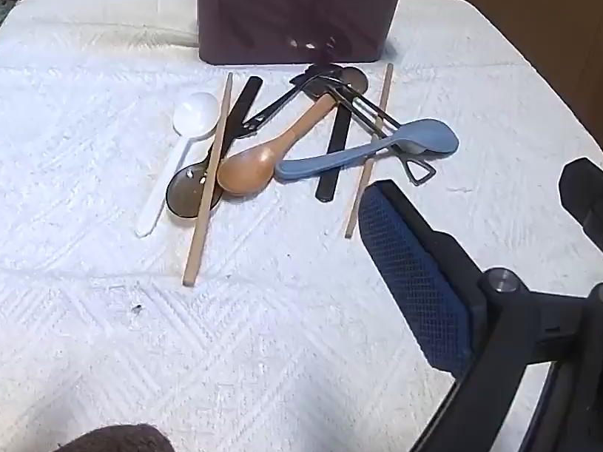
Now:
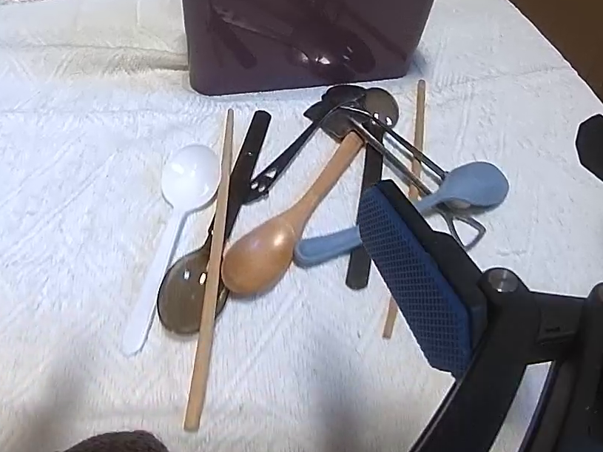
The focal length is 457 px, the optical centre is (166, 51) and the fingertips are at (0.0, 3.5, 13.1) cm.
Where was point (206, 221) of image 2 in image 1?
[207, 146]
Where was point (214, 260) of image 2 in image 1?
[212, 169]
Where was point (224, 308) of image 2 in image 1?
[218, 204]
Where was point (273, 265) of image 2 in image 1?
[258, 177]
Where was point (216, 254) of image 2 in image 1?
[213, 166]
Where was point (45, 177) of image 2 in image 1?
[79, 115]
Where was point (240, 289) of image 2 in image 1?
[232, 191]
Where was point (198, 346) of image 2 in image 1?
[196, 226]
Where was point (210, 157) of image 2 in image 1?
[213, 102]
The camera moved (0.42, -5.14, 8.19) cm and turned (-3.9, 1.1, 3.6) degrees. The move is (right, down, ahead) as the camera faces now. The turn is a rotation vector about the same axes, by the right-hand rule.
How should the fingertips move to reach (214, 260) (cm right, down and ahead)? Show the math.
In image 1: (212, 169)
Lens distortion: too large to triangulate
Depth ≈ 21.5 cm
Right of the camera ≈ 2.5 cm
Down from the camera ≈ 10.6 cm
Offset = (right, down, depth) - fingertips = (2.5, 10.6, 21.5) - (0.0, 3.5, 13.1) = (2.5, 7.1, 8.4) cm
If I closed now, would that point be between the fingertips? no
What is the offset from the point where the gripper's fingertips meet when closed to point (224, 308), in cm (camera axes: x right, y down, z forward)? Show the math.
In image 1: (218, 204)
Lens distortion: too large to triangulate
Depth ≈ 20.1 cm
Right of the camera ≈ 2.9 cm
Down from the camera ≈ 12.9 cm
Offset = (right, down, depth) - fingertips = (2.9, 12.9, 20.1) - (0.0, 3.5, 13.1) = (2.9, 9.4, 7.0) cm
If I closed now, would that point be between the fingertips? no
